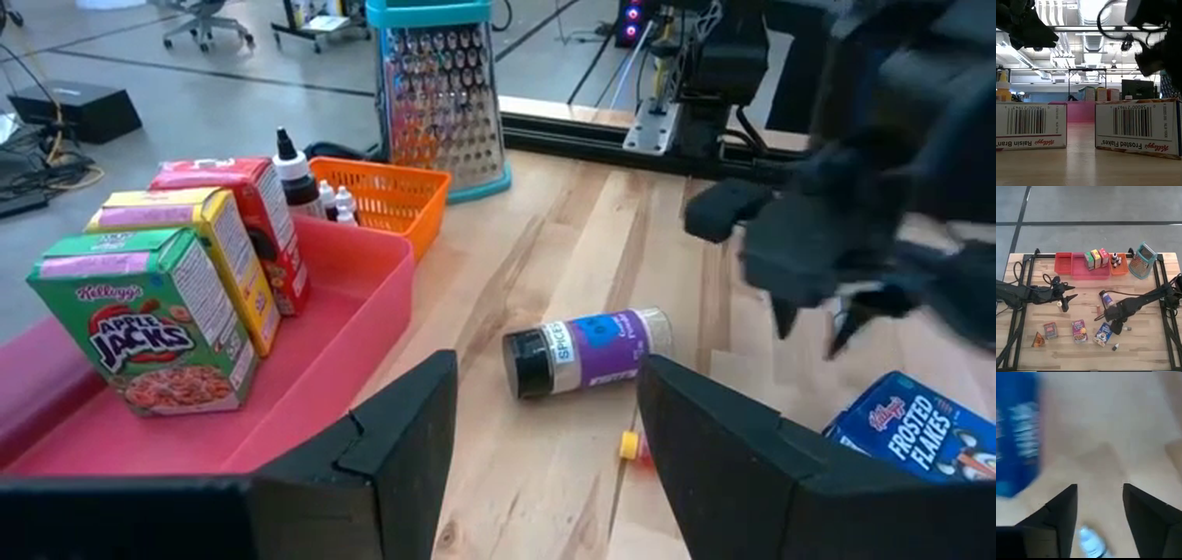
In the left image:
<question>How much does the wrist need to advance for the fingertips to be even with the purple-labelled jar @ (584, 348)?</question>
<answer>197 millimetres</answer>
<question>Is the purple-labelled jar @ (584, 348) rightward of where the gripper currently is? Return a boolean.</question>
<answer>true</answer>
